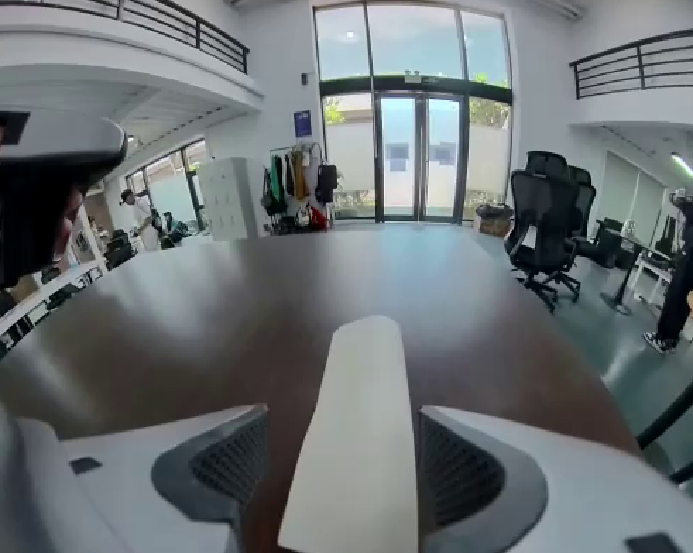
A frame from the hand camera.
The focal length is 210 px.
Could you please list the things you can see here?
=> I can see a gripper, a pale object between its jaws, a dark table, glass doors, a clothes rack, lockers, black office chairs, railings and people.
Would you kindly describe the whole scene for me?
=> The view looks across a large dark tabletop towards tall glass doors in a bright, white-walled room. Clothes and bags hang on a rack to the left of the doors, and black office chairs stand to the right. Railings run along the upper level on both sides, and a few people are partly visible near the edges.
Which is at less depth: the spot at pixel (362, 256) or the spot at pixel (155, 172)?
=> The spot at pixel (362, 256).
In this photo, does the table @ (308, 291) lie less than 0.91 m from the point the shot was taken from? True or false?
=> True.
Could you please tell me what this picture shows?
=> It shows a robot gripper's view over a dark brown table, with a pale, flat-topped object between the jaws and a bright room with glass doors beyond.
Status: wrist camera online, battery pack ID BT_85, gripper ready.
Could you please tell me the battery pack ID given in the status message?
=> The battery pack ID is BT_85.
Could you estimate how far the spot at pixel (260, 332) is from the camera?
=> Approx. 0.44 m.
